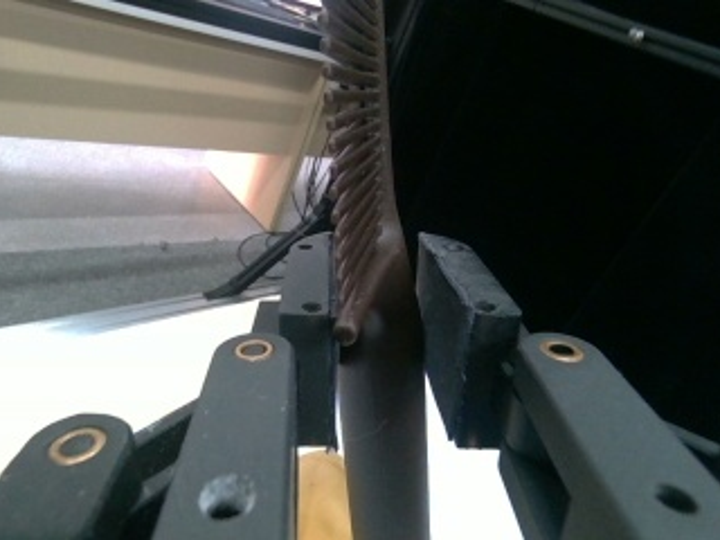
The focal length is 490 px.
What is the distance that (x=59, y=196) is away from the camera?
5.310ft

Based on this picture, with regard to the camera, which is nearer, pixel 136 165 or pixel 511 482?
pixel 511 482

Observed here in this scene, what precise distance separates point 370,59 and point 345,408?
0.220ft

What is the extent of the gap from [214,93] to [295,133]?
37.5 cm

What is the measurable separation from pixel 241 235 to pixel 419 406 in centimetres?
183.4

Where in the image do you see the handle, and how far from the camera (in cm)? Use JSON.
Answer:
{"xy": [379, 372], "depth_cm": 9.4}

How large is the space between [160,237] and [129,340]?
4.602 ft

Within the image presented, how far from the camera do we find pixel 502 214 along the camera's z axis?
1.194 m

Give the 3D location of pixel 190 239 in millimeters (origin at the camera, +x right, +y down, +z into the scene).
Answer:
(-608, -108, 1704)

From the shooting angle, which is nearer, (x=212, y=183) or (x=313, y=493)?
(x=313, y=493)

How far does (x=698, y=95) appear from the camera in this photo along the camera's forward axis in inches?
36.08

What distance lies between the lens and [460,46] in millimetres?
1172

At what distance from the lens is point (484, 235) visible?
123.5cm

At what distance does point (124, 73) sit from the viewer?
49.39 inches

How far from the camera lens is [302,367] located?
0.082m

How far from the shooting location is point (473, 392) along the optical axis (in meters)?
0.083

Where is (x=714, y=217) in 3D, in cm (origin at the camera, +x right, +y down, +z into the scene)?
(64.4, -9.6, 93.2)

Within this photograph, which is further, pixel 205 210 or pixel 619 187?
pixel 205 210
